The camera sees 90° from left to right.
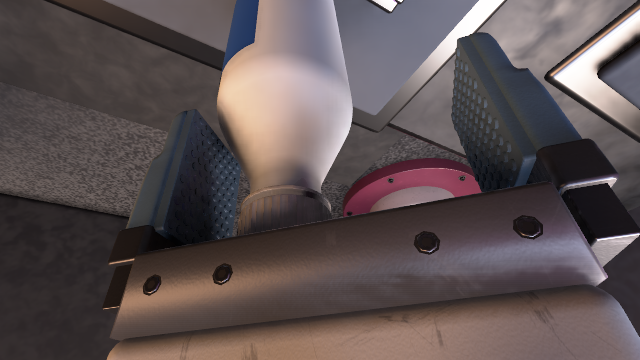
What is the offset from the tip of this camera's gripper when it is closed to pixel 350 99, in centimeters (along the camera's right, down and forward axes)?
(0.9, -0.8, 0.8)

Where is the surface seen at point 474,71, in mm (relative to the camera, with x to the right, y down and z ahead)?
(45, -32, 94)

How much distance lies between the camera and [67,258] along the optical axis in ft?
3.742

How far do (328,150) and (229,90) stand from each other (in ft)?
0.146

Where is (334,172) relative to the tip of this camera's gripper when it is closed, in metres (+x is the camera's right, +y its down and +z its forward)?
(0.047, 0.000, 0.999)

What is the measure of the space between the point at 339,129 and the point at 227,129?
45 millimetres

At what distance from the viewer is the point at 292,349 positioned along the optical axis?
0.185 feet

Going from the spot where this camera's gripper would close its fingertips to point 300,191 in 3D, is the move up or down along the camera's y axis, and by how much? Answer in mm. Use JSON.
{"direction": "down", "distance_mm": 30}

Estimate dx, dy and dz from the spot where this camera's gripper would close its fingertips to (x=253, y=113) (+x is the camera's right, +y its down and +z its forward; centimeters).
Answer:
(-2.8, 0.2, -1.2)

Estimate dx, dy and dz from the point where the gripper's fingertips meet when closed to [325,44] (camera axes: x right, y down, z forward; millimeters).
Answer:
(-1, -31, 8)

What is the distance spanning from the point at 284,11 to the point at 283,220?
0.097 meters

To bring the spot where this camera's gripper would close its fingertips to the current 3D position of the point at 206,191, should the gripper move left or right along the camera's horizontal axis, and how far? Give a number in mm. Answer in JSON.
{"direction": "left", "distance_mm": 45}

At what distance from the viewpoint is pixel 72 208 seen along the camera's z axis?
123.7 cm

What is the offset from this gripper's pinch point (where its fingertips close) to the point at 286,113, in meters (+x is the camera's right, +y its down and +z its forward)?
(-0.016, 0.003, -0.014)

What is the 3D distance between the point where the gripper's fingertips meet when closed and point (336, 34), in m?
0.053

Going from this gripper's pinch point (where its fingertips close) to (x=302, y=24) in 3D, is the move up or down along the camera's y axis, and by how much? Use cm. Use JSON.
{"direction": "up", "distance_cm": 4.0}

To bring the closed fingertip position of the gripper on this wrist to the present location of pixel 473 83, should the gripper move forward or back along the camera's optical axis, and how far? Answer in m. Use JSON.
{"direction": "back", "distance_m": 0.033}

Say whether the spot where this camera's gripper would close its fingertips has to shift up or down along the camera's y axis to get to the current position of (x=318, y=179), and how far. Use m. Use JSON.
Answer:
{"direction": "down", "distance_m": 0.026}

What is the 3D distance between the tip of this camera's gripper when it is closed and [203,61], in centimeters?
21.1

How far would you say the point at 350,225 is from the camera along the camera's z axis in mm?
68
